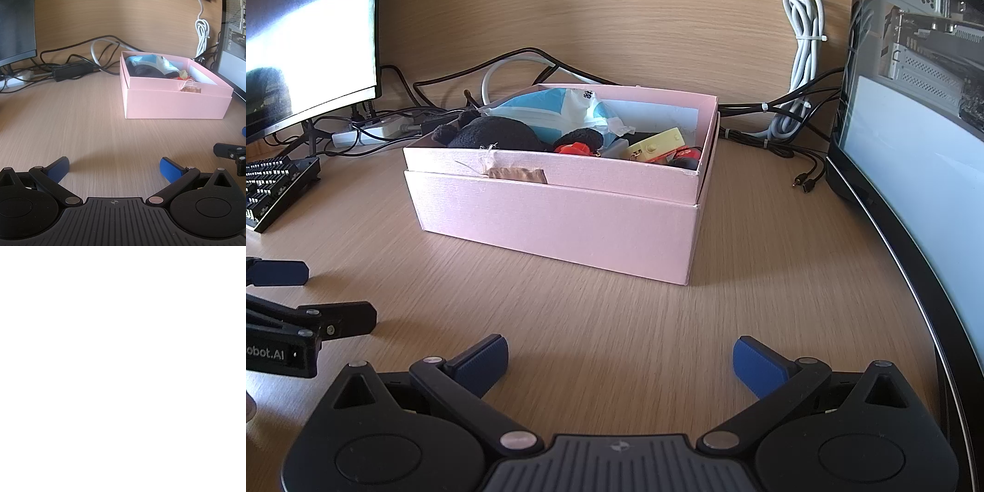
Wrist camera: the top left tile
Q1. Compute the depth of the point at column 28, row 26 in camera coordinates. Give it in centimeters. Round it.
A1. 20

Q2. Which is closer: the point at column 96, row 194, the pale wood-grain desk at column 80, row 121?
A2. point at column 96, row 194

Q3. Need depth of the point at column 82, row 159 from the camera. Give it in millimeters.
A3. 167

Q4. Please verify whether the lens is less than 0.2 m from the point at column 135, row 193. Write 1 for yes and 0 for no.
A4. 1

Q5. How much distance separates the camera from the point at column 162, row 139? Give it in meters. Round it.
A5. 0.20

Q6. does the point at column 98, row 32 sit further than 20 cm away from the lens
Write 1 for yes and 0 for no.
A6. 1

